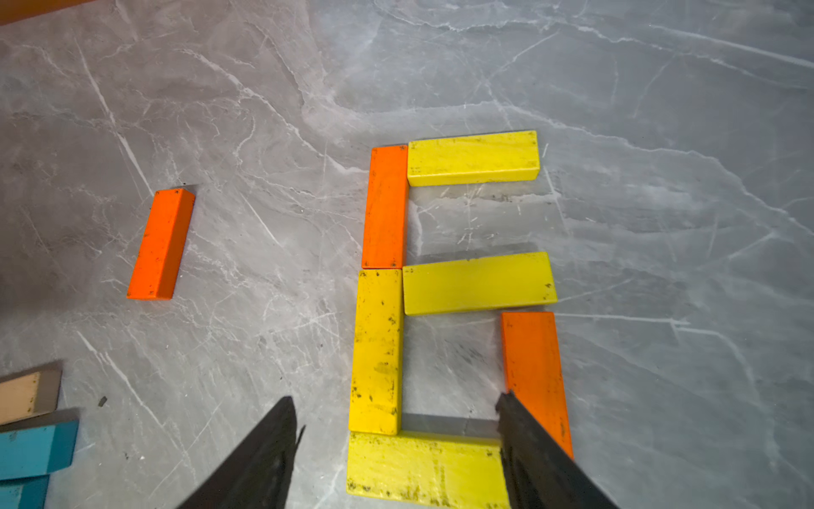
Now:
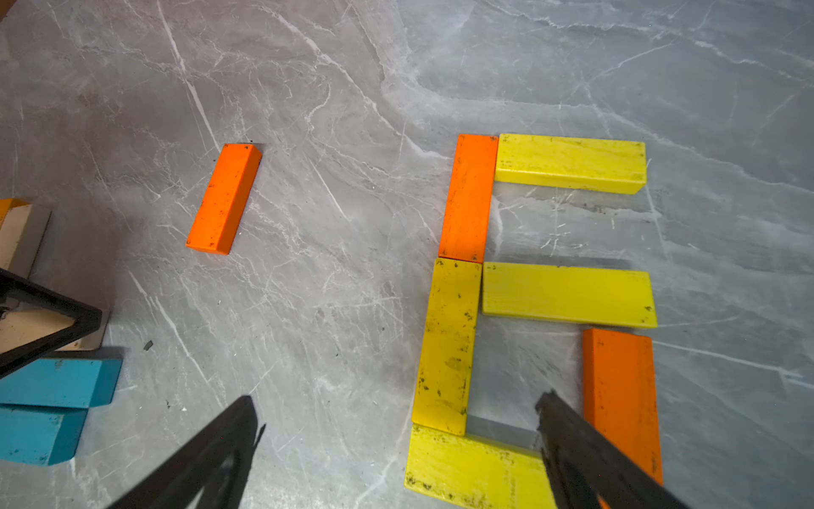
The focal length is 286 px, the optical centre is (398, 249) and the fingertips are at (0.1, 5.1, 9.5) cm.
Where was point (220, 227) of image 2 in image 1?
[158, 274]
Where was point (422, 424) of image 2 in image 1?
[358, 430]
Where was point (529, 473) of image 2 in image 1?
[456, 458]
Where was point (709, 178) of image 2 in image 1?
[599, 153]
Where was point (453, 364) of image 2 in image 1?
[382, 369]
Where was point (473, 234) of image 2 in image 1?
[391, 242]
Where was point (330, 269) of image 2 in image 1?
[268, 296]
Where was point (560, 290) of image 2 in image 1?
[473, 282]
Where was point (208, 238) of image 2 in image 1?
[148, 286]
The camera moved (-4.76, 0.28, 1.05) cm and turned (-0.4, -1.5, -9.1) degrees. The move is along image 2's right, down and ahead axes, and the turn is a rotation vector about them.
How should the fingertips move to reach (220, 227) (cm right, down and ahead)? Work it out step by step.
Same point in image 1: (158, 274)
Lens distortion: small
Corrected for the turn = (158, 274) rotated by (0.4, 1.5, 9.1) degrees = (170, 235)
Parallax in x = 170 - 220 = -50 px
Pixels from centre = 170 - 398 = -228 px
Depth = (focal length × move right - pixels from centre × move ahead) / parallax = (286 × (-4.76) - (-228) × 1.05) / (-50) = (-1361.36 - (-239.4)) / (-50) = -1121.96 / (-50) = 22.4 cm
Right of the camera ≈ -13.9 cm
Down from the camera ≈ -1.5 cm
Offset = (right, down, depth) - fingertips = (-13.9, -1.5, 22.4) - (0.1, 5.1, 9.5) = (-14.0, -6.6, 12.9) cm
Between the fingers? no
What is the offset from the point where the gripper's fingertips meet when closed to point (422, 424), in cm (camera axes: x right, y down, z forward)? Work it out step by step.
Same point in image 1: (358, 430)
Lens distortion: small
Corrected for the turn = (358, 430) rotated by (0.4, 1.5, 9.1) degrees = (338, 418)
Parallax in x = 338 - 422 = -84 px
Pixels from centre = 338 - 398 = -60 px
Depth = (focal length × move right - pixels from centre × move ahead) / parallax = (286 × (-4.76) - (-60) × 1.05) / (-84) = (-1361.36 - (-63)) / (-84) = -1298.36 / (-84) = 15.5 cm
Right of the camera ≈ 1.3 cm
Down from the camera ≈ 8.9 cm
Offset = (right, down, depth) - fingertips = (1.3, 8.9, 15.5) - (0.1, 5.1, 9.5) = (1.2, 3.8, 6.0) cm
Between the fingers? no
